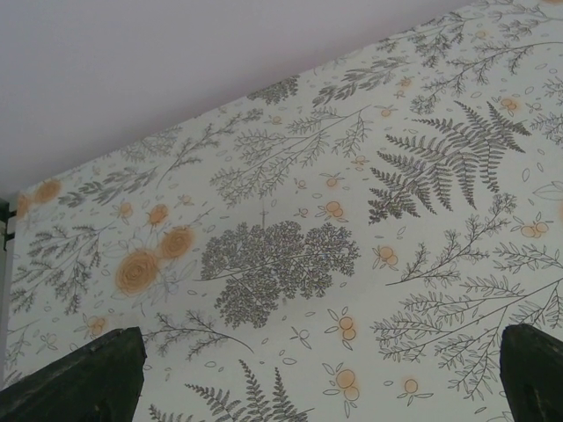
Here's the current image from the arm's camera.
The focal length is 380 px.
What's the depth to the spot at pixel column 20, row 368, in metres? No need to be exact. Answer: 0.33m
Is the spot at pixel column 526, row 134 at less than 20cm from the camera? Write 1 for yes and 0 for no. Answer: 0
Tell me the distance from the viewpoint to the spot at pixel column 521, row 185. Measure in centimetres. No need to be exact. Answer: 28cm
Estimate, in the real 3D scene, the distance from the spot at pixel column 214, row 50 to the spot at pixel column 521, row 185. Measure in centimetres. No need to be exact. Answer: 30cm
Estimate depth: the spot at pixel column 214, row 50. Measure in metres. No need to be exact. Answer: 0.38m
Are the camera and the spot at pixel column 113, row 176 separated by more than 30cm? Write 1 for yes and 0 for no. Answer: 1
